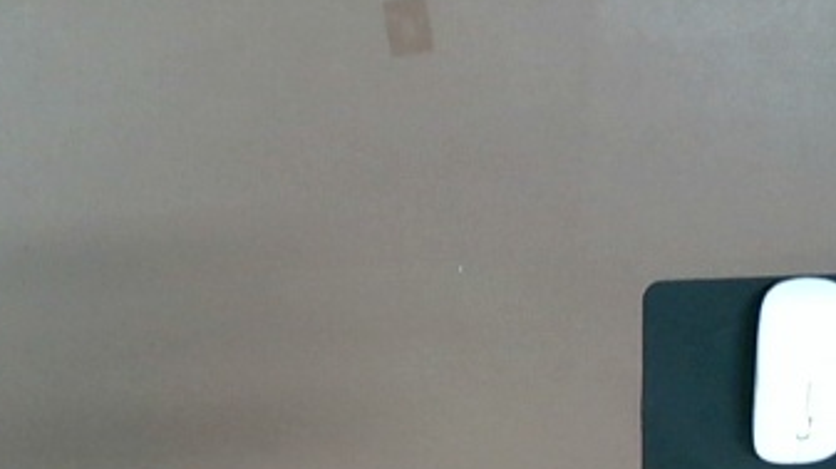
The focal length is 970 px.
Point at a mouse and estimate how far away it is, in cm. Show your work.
Pixel: (804, 373)
Edge pixels: (802, 463), (810, 280)
Span in pixels = √((810 - 802)² + (463 - 280)²) = 183 px
True span ≈ 11.1 cm
Distance from the camera = focal length × true span / span in pixels = 970 × 11.1 / 183 = 58.8 cm
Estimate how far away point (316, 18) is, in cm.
52.4
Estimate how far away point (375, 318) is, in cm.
56.6
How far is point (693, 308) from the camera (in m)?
0.566
